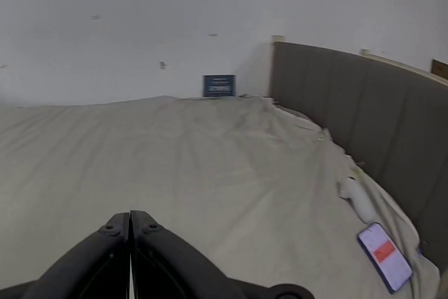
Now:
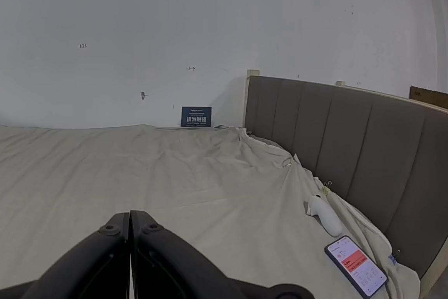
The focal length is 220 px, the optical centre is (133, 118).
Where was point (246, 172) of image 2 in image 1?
[276, 148]
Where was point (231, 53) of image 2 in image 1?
[252, 18]
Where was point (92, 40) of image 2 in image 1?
[104, 11]
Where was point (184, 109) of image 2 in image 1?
[206, 78]
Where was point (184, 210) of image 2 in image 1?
[214, 194]
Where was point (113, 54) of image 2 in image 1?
[128, 24]
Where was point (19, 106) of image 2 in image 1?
[34, 86]
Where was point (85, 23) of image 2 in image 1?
out of view
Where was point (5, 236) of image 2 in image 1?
[26, 232]
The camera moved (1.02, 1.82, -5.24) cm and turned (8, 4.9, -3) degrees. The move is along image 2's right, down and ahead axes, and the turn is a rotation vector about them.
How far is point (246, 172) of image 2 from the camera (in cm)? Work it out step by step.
In image 1: (276, 148)
Lens distortion: too large to triangulate
Depth by eye ≈ 62.3 cm
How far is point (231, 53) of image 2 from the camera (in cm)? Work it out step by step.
In image 1: (252, 18)
Lens distortion: too large to triangulate
Depth by eye ≈ 114.6 cm
